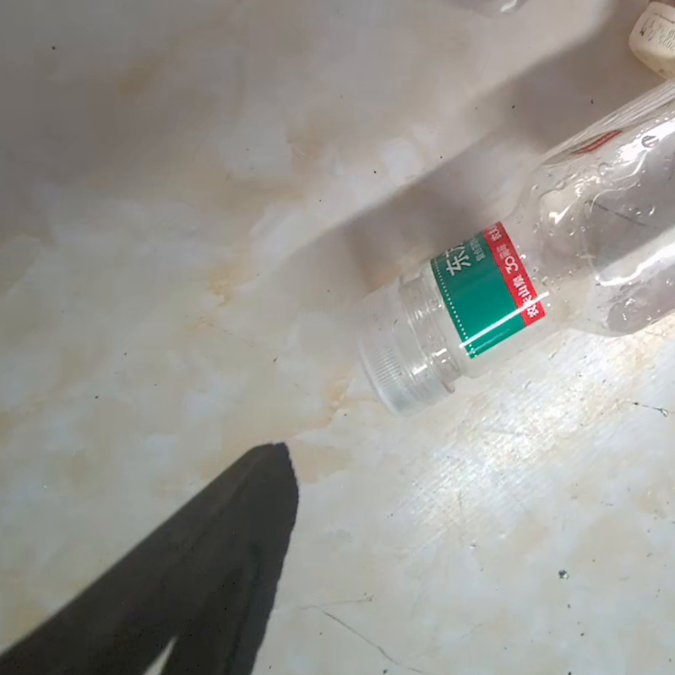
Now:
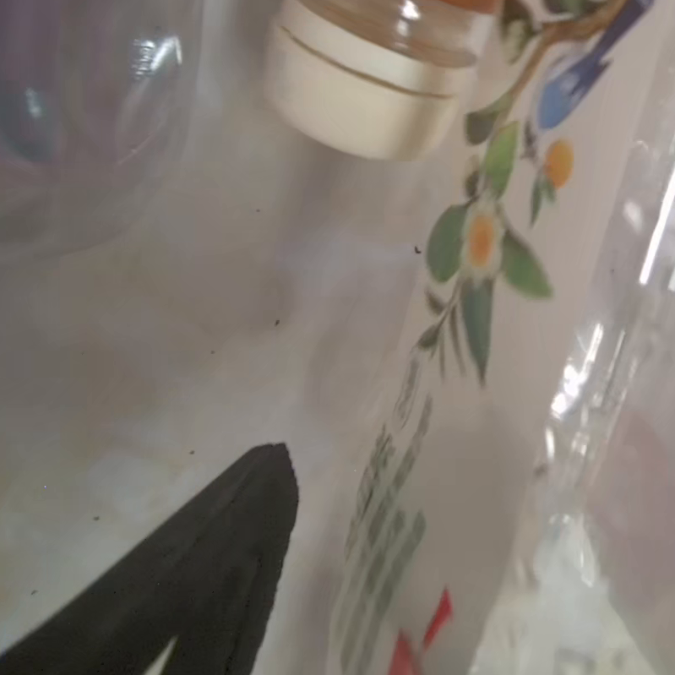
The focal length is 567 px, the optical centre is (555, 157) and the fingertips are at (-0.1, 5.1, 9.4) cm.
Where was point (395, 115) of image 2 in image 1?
out of view
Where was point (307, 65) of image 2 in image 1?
[666, 24]
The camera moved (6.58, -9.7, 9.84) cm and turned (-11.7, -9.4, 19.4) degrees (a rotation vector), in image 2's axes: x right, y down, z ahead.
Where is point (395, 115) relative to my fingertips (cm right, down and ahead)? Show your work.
Match in image 1: out of view, so can't triangulate
Depth by eye ≈ 9.4 cm
Right of the camera = (x − centre x) × depth ÷ focal length = (395 − 555) × 9.4 ÷ 567 = -2.7 cm
Down from the camera = (y − centre y) × depth ÷ focal length = (115 − 157) × 9.4 ÷ 567 = -0.7 cm
Offset = (right, down, depth) − fingertips = (-2.7, -0.7, 9.4) − (-0.1, 5.1, 9.4) = (-2.6, -5.8, 0.0) cm
Between the fingers? no
